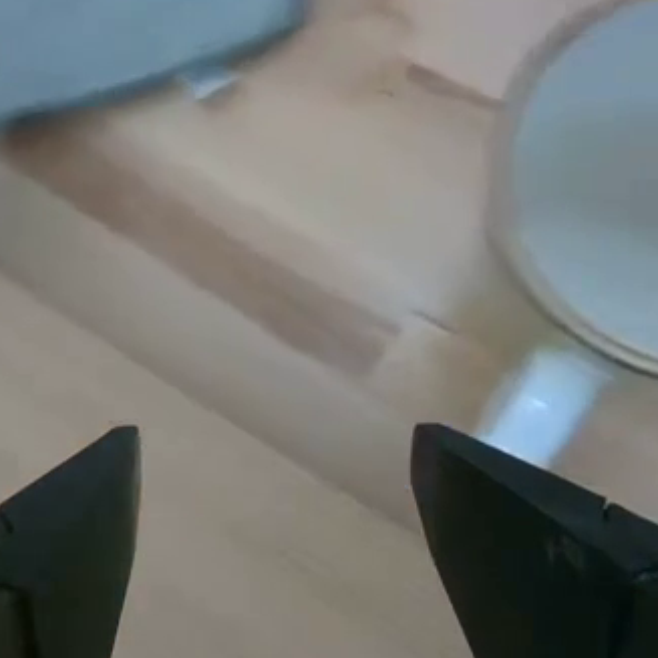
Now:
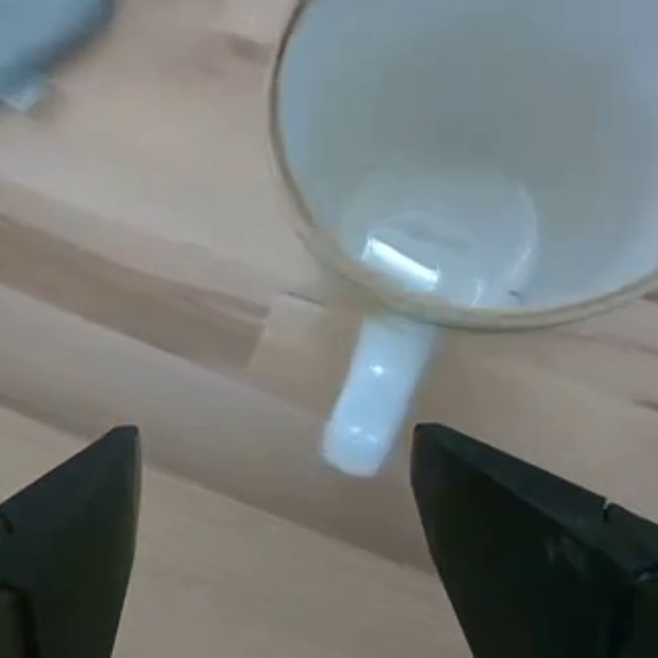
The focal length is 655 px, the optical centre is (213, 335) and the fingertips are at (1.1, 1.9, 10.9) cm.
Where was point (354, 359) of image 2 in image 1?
[507, 388]
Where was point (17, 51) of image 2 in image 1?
[216, 43]
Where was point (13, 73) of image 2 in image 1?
[200, 62]
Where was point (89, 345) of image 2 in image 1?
[221, 325]
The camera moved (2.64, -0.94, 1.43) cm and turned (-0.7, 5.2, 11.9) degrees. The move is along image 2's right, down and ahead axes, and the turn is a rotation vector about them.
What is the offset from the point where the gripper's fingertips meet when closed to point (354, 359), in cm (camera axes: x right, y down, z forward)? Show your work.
Match in image 1: (507, 388)
Lens distortion: small
With the camera's turn undone = (507, 388) rotated by (0.7, -5.2, -11.9) degrees = (442, 325)
Disparity in x = 442 − 354 = 88 px
Pixels from centre = 442 − 213 = 229 px
Depth = (focal length × move right − pixels from centre × move ahead) / disparity = (655 × 2.64 − 229 × 1.43) / 88 = (1729.2 − 327.47) / 88 = 1401.73 / 88 = 15.9 cm
Right of the camera = (x − centre x) × depth / focal length = (354 − 213) × 15.9 / 655 = 3.4 cm
Down from the camera = (y − centre y) × depth / focal length = (359 − 335) × 15.9 / 655 = 0.6 cm
From the fingertips = (right, down, depth) − fingertips = (3.4, 0.6, 15.9) − (1.1, 1.9, 10.9) = (2.3, -1.3, 5.0) cm
Between the fingers? no
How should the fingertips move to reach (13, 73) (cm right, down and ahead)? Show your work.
Match in image 1: (200, 62)
Lens distortion: small
With the camera's turn undone = (200, 62) rotated by (0.7, -5.2, -11.9) degrees = (83, 65)
Disparity in x = 83 − 13 = 70 px
Pixels from centre = 83 − 213 = -130 px
Depth = (focal length × move right − pixels from centre × move ahead) / disparity = (655 × 2.64 − (-130) × 1.43) / 70 = (1729.2 − (-185.9)) / 70 = 1915.1 / 70 = 27.4 cm
Right of the camera ≈ -8.5 cm
Down from the camera ≈ -11.1 cm
From the fingertips = (right, down, depth) − fingertips = (-8.5, -11.1, 27.4) − (1.1, 1.9, 10.9) = (-9.6, -13.0, 16.5) cm
Between the fingers? no
